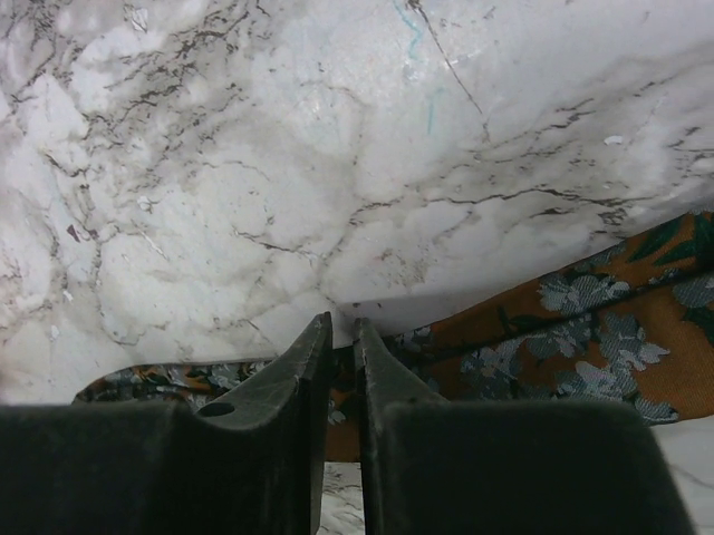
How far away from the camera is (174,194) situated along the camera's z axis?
0.17 meters

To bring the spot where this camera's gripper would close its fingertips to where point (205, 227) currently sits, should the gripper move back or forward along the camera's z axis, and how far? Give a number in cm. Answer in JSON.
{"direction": "forward", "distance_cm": 2.0}

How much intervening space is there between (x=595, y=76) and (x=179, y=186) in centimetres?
14.1

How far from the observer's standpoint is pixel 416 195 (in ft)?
0.41

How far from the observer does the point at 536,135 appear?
0.10 metres

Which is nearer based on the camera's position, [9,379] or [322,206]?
[322,206]

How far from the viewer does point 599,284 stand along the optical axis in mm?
106

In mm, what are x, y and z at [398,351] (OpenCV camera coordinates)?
(13, 27, 146)

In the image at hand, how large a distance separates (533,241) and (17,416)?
4.34 inches

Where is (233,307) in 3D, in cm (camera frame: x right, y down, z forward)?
(-5.2, 1.5, 17.9)

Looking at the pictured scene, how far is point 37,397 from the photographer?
0.32 meters

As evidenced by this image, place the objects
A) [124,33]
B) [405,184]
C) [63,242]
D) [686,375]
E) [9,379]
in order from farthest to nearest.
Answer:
[9,379], [63,242], [124,33], [405,184], [686,375]

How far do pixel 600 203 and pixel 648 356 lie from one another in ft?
0.12

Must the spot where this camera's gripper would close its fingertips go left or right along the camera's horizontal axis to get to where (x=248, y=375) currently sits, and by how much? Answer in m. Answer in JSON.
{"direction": "left", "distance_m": 0.042}

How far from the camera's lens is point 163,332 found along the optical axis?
0.21 m

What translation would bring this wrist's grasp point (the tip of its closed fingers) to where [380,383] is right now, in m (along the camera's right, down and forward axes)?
(0.010, 0.004, -0.060)

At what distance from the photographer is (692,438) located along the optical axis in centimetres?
11.2

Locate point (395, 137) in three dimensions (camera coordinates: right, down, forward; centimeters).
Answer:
(1.0, -3.7, 12.1)

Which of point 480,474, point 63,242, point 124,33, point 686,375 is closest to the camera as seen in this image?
point 480,474

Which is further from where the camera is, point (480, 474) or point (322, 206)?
point (322, 206)

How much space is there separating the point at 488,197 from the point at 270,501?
0.09m

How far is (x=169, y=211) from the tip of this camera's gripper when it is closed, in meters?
0.09

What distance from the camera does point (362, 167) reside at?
0.13m

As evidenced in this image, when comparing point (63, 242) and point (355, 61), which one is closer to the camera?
point (355, 61)

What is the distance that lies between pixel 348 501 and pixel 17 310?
0.792 feet

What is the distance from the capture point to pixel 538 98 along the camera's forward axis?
0.334 feet

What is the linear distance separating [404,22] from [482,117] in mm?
31
